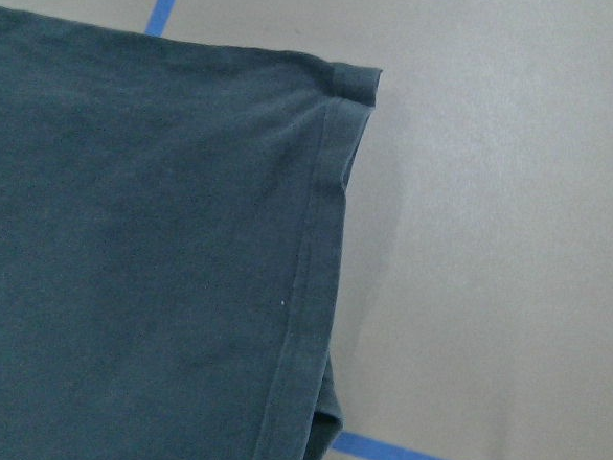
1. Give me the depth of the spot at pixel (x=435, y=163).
0.259 meters
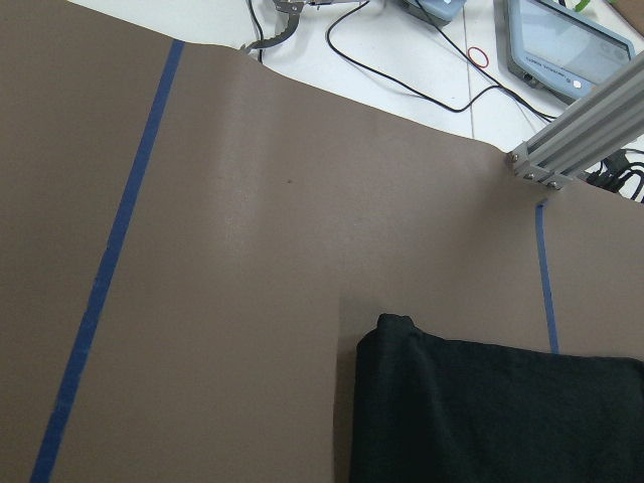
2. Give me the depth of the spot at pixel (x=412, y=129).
0.490 meters
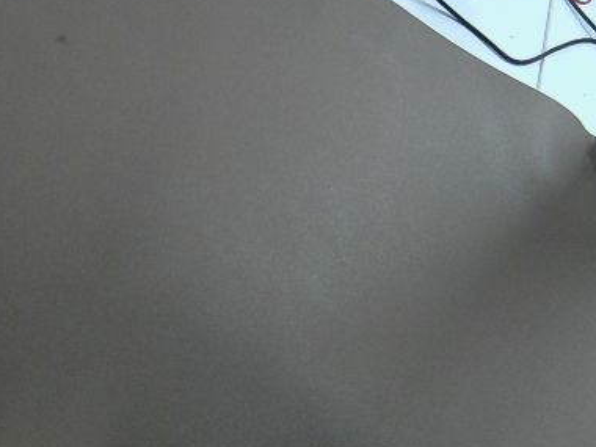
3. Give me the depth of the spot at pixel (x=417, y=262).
0.295 meters
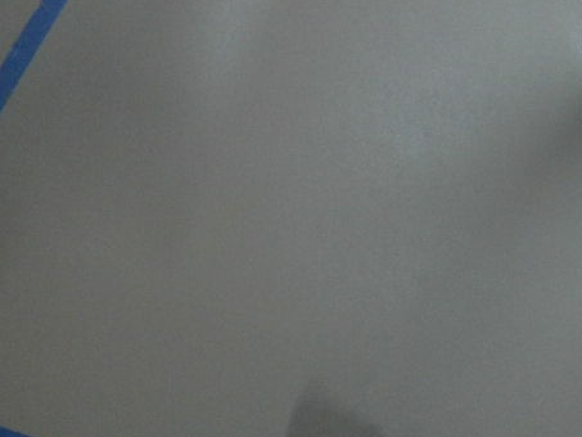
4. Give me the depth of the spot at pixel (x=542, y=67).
0.413 meters
